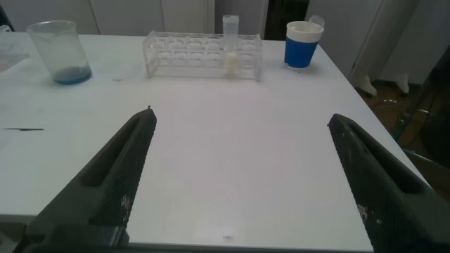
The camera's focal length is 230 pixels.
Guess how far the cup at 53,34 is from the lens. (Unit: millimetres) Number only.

394

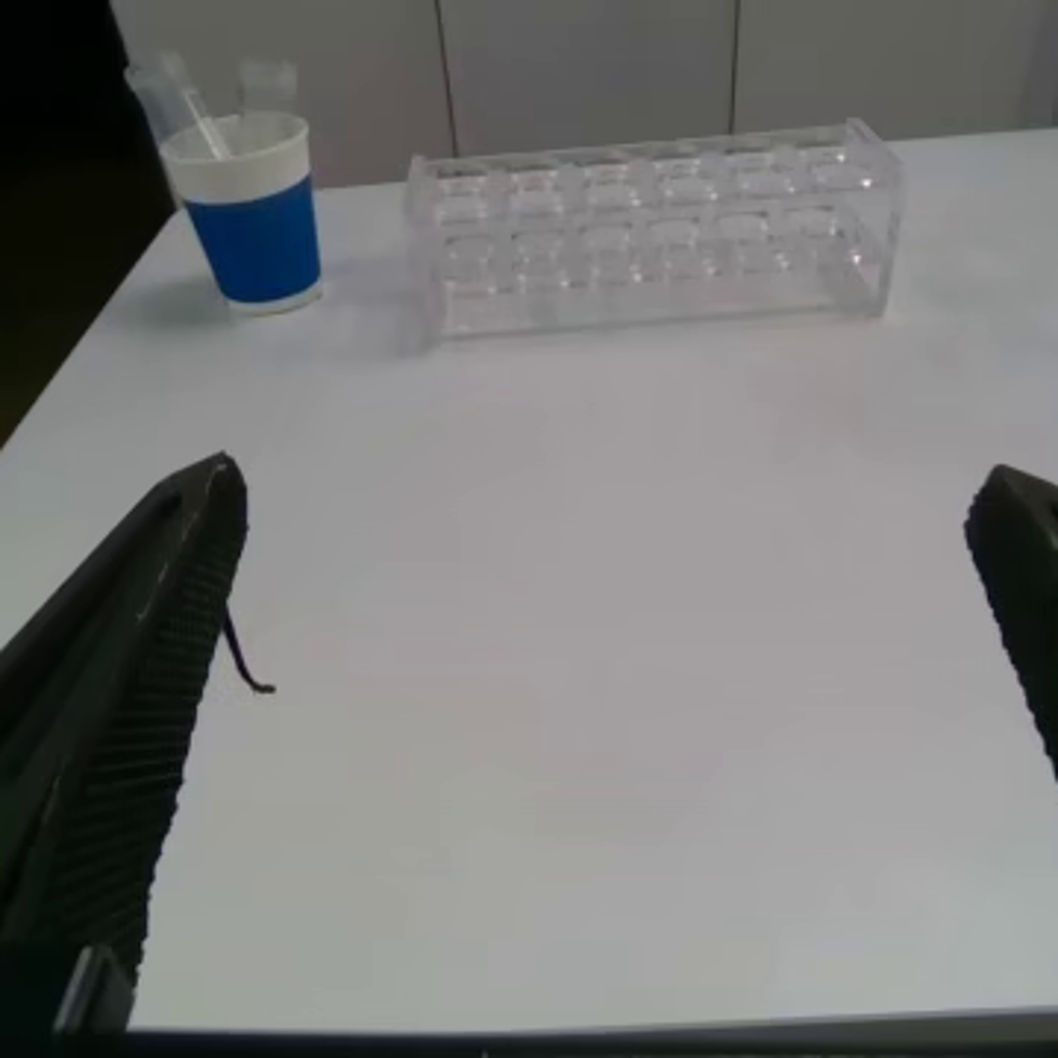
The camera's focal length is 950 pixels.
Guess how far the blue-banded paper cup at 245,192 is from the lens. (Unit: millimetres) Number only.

491

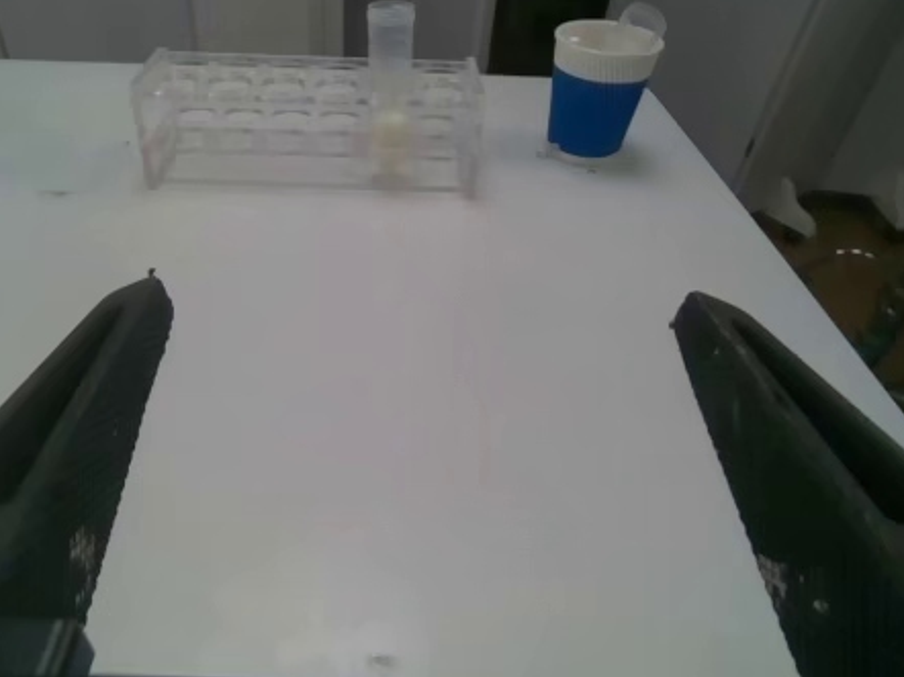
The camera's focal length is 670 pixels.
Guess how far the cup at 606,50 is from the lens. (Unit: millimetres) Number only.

505

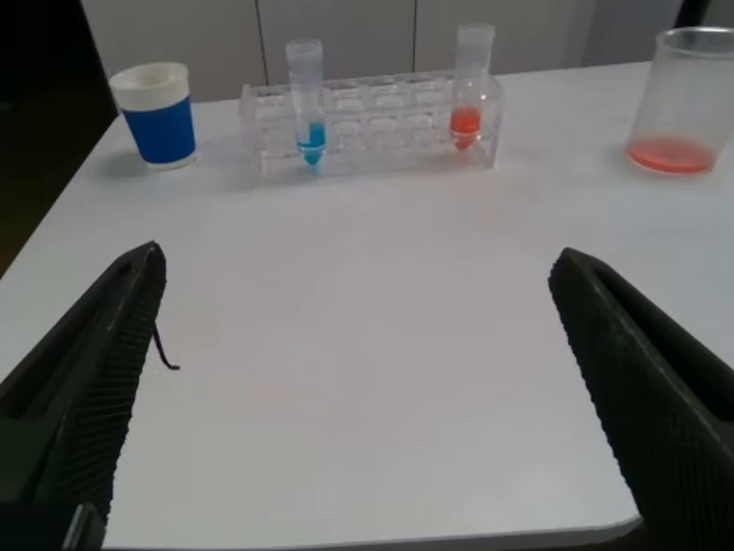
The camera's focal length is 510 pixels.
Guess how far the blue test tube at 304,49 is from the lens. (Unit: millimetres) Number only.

437

